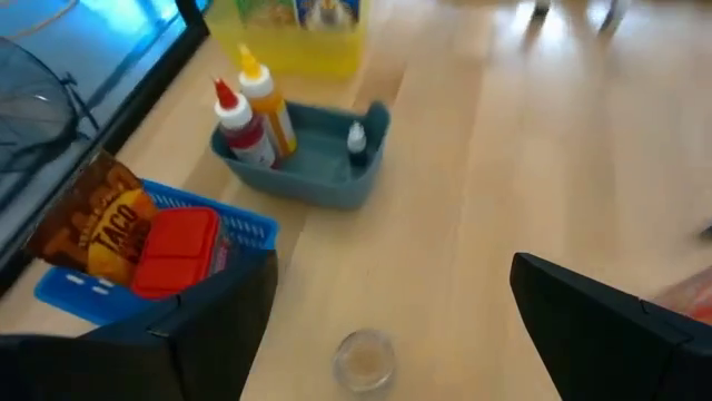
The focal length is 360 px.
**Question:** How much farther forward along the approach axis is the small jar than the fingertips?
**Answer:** 12.4 centimetres

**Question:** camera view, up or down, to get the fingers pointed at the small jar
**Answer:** down

